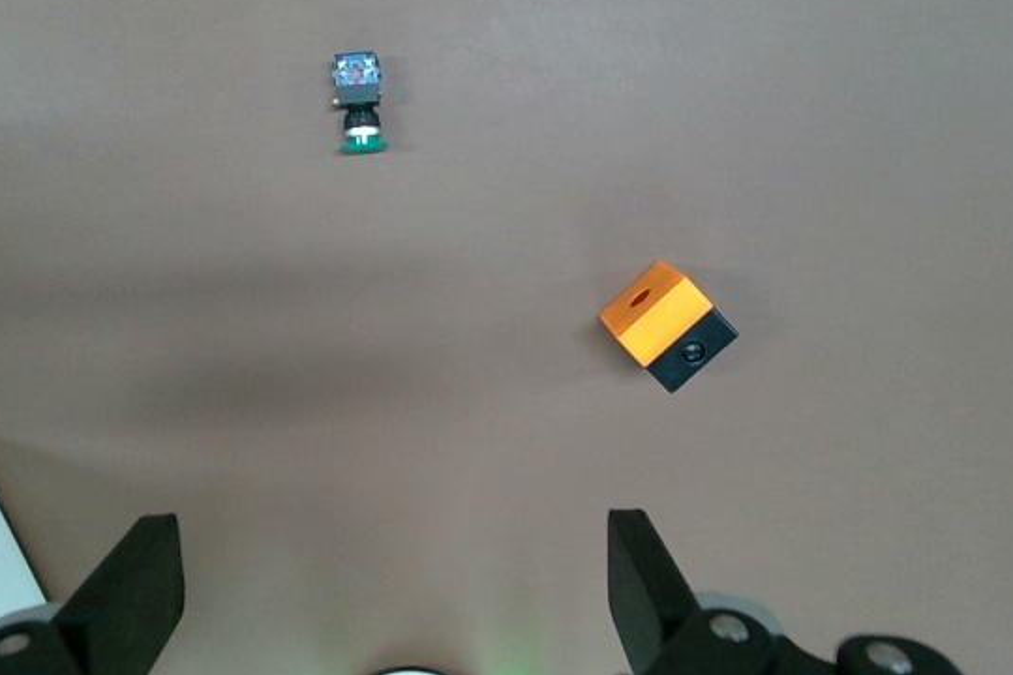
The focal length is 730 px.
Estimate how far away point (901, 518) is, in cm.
66.8
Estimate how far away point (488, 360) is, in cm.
64.6
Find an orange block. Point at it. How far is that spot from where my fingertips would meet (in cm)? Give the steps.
Where the fingertips would meet: pixel (395, 524), depth ≈ 16.4 cm
Orange block: pixel (661, 304), depth ≈ 55.8 cm
Forward = object depth − fingertip depth = 55.8 − 16.4 = 39.4 cm
Right of the fingertips ≈ 17.8 cm
Down from the fingertips ≈ -2.5 cm
Distance = √(forward² + right² + down²) = √(39.4² + 17.8² + (-2.5)²) = 43.3 cm
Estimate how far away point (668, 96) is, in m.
0.604
